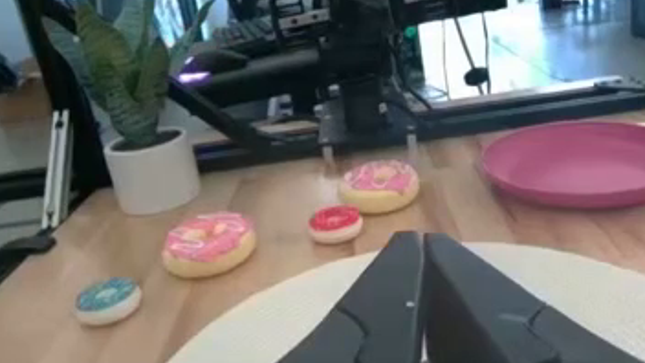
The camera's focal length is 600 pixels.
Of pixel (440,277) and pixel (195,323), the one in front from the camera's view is pixel (440,277).
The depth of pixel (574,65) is 385.0 cm.
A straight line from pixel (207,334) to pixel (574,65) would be 395.2 cm long.
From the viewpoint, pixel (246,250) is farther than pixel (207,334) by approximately 9.8 cm.
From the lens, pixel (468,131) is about 74.1 cm away.
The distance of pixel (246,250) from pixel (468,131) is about 35.0 cm.
